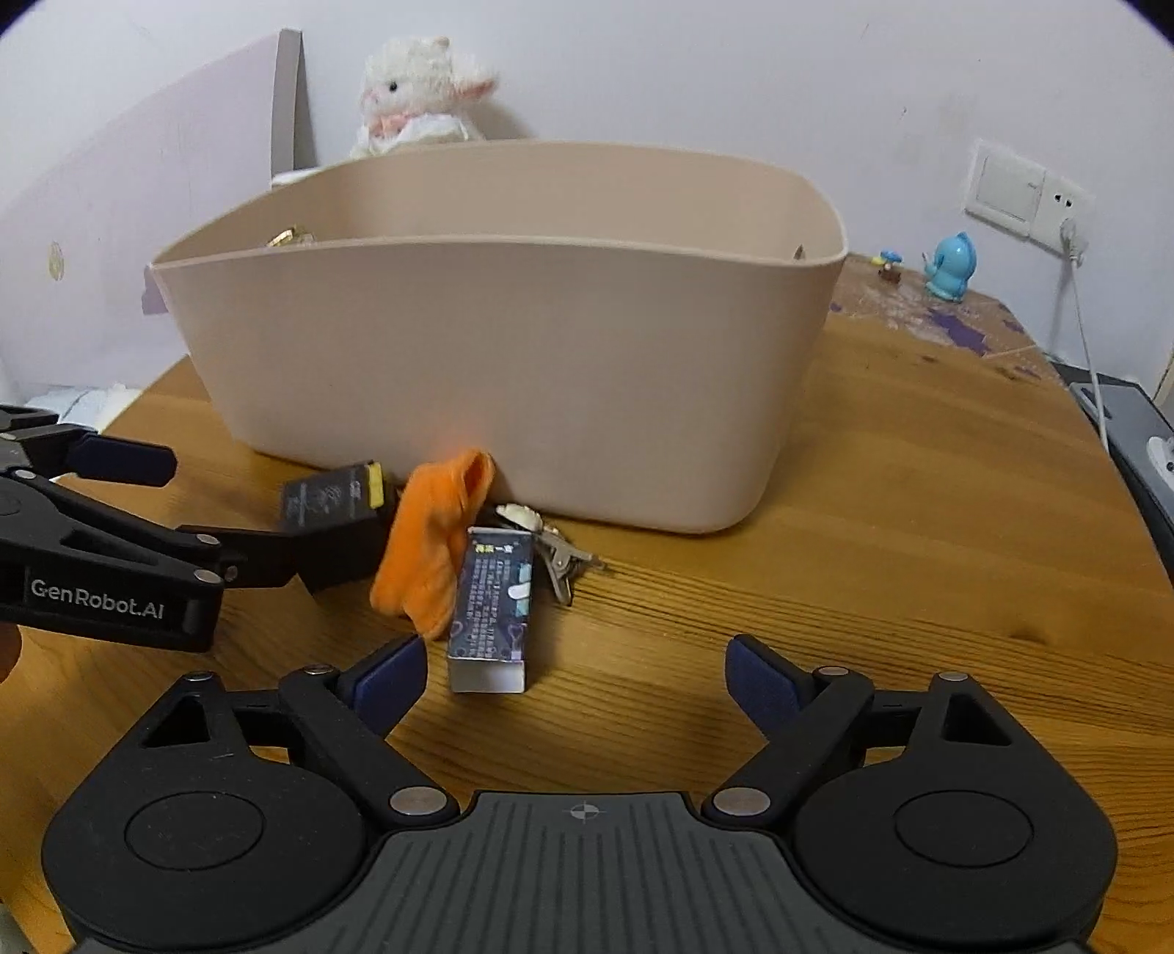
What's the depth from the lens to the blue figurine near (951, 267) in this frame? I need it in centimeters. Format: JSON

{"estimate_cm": 41}

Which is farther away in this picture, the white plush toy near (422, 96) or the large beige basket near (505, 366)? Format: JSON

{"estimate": "white plush toy"}

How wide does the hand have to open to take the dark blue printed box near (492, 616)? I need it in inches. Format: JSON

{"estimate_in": 1}

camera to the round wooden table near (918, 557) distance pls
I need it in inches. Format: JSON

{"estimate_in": 8}

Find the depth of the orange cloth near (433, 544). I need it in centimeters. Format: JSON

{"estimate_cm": 18}

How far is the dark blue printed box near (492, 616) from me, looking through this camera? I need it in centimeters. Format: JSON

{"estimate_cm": 17}

